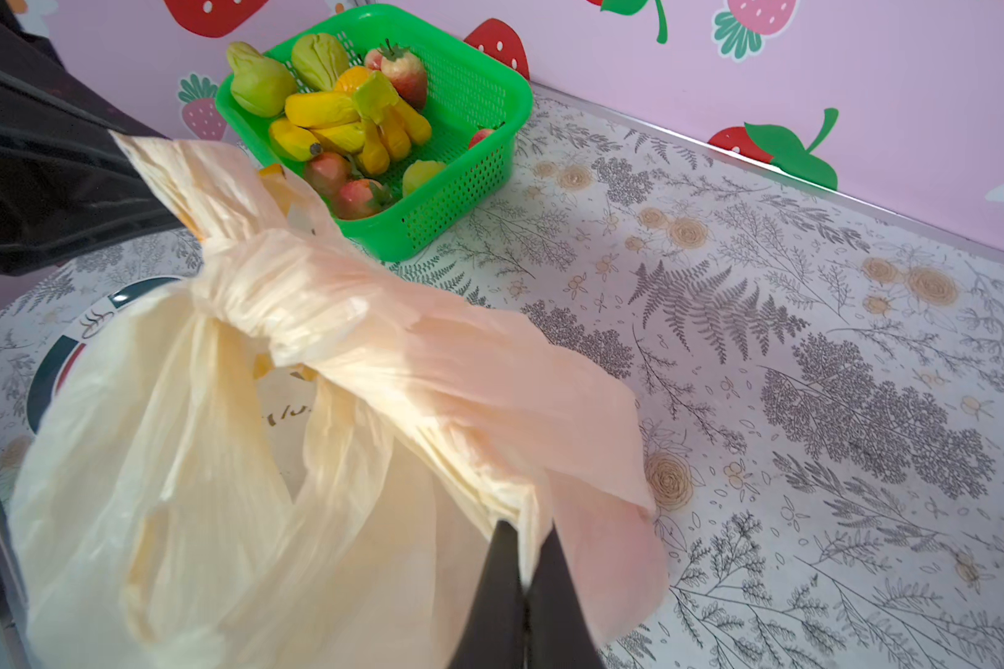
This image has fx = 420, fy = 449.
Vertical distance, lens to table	357 mm
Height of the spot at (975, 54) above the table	135 mm
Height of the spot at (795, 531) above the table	0 mm
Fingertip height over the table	252 mm
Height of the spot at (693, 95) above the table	36 mm
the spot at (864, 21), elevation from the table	141 mm
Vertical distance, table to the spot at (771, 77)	79 mm
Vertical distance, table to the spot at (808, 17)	136 mm
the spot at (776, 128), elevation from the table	29 mm
